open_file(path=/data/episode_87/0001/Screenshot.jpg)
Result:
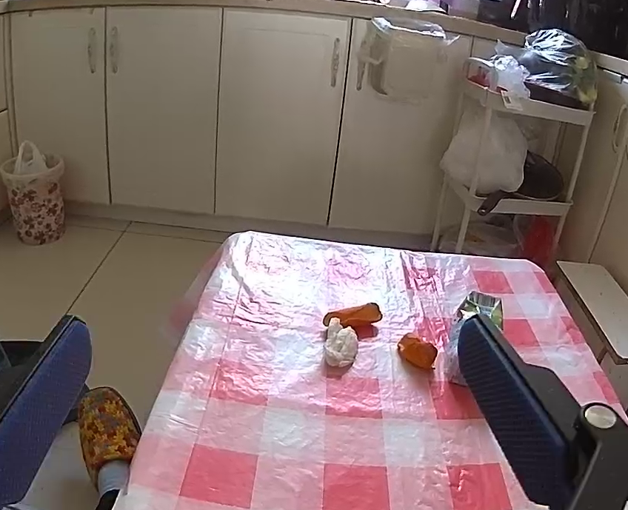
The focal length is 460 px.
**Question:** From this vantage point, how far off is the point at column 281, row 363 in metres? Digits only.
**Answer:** 0.47

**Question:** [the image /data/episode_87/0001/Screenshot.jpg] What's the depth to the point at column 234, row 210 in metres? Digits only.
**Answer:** 1.47

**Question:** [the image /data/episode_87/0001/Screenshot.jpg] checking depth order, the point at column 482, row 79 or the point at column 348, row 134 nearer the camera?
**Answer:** point at column 482, row 79

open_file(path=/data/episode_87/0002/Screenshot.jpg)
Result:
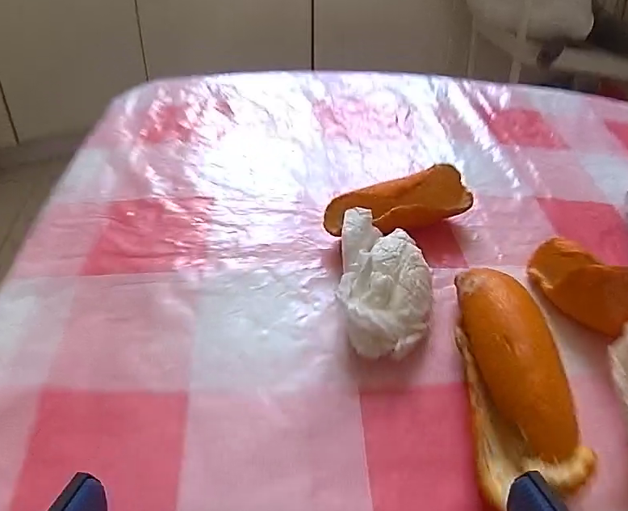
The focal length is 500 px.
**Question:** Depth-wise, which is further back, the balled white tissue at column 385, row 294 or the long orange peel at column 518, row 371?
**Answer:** balled white tissue

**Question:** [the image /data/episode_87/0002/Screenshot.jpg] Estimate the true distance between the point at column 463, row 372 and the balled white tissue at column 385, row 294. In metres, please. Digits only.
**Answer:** 0.04

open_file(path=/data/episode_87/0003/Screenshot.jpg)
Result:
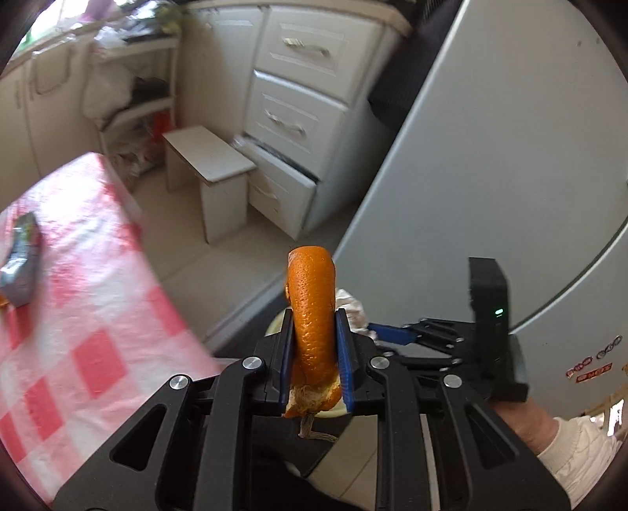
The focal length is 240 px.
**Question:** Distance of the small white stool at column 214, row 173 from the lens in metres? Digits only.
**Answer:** 0.60

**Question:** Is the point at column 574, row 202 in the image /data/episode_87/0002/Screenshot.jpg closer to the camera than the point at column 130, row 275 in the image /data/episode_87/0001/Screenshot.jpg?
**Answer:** Yes.

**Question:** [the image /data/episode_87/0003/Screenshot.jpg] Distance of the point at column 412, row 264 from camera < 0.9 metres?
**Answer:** Yes.

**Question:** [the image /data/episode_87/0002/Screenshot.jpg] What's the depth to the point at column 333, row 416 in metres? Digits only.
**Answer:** 0.15

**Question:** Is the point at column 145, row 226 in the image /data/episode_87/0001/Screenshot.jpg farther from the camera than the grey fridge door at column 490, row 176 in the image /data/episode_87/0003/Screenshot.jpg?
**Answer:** Yes.

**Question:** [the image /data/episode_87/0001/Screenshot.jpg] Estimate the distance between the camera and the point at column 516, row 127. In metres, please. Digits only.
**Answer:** 1.09

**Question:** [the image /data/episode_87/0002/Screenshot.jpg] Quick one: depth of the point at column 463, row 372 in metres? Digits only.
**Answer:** 0.16

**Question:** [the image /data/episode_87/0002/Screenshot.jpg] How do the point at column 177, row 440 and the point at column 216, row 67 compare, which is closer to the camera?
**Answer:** point at column 177, row 440

